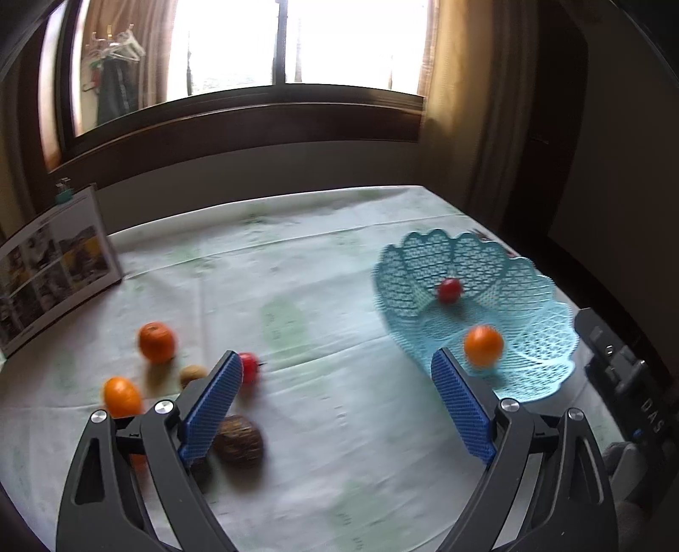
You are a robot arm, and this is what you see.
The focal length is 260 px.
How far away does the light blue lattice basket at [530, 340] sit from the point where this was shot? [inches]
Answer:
approx. 8.3 inches
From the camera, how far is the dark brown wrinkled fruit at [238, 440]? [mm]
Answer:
approx. 138 millimeters
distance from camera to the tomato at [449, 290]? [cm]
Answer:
approx. 25.6 centimeters
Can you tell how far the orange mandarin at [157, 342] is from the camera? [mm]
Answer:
approx. 183 millimeters
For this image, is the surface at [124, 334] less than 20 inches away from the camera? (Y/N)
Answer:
Y
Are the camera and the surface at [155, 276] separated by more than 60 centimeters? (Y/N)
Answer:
N
